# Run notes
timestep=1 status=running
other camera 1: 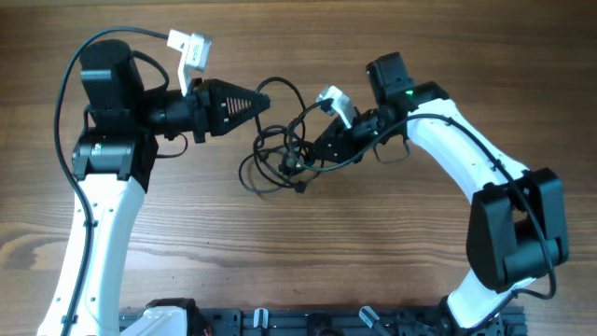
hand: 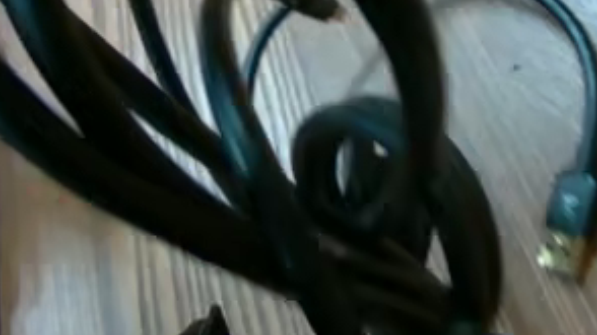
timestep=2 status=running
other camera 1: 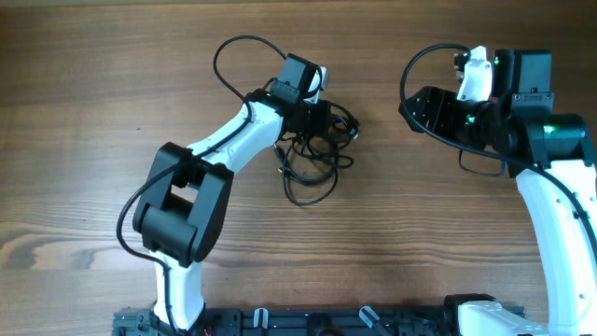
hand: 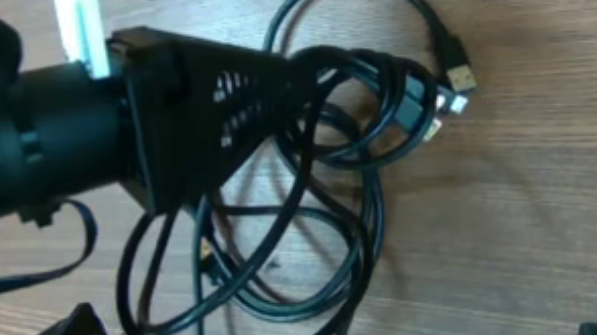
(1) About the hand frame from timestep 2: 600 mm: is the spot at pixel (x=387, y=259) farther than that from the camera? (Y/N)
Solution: N
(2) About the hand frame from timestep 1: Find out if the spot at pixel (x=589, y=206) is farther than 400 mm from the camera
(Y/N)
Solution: N
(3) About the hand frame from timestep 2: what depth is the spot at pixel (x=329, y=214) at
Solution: about 379 mm
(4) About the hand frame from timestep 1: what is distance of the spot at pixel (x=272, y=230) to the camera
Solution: about 86 mm
